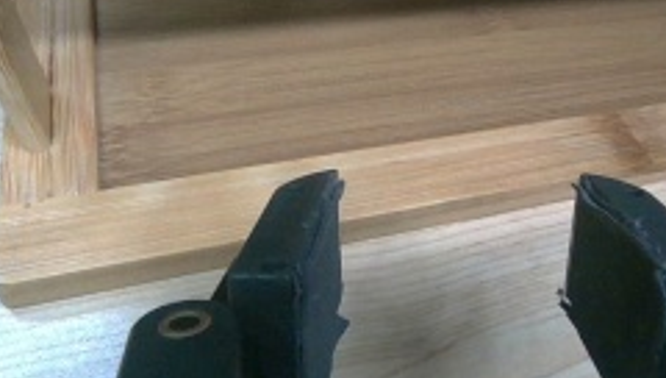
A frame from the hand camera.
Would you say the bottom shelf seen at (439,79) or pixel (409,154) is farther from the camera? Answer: bottom shelf seen at (439,79)
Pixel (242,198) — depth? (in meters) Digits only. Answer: 0.141
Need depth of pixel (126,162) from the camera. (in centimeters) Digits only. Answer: 15.3
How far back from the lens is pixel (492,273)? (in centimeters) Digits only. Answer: 14.1
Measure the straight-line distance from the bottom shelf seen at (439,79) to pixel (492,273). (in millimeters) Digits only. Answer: 64
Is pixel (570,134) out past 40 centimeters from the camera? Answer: No
